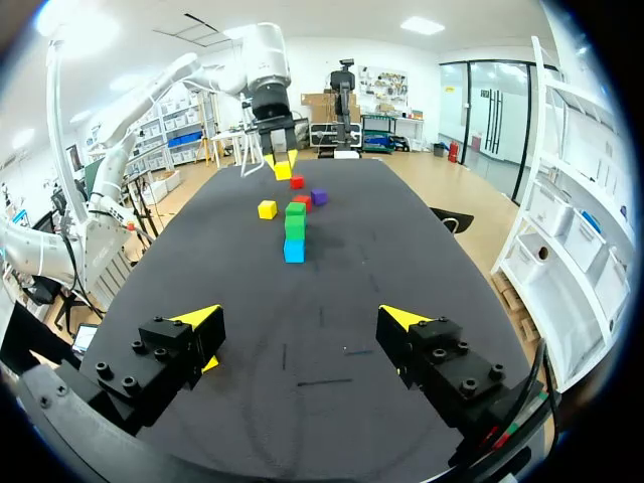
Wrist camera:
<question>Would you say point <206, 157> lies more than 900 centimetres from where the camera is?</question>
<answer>No.</answer>
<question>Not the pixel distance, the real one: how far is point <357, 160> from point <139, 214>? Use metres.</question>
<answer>Approx. 1.683 metres.</answer>
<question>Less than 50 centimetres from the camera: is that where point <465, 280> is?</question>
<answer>Yes.</answer>
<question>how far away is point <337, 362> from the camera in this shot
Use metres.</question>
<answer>Approx. 0.206 metres.</answer>
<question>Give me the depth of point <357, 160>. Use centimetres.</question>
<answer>Approx. 81.6 centimetres.</answer>
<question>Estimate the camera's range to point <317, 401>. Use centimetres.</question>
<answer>Approx. 16.8 centimetres.</answer>
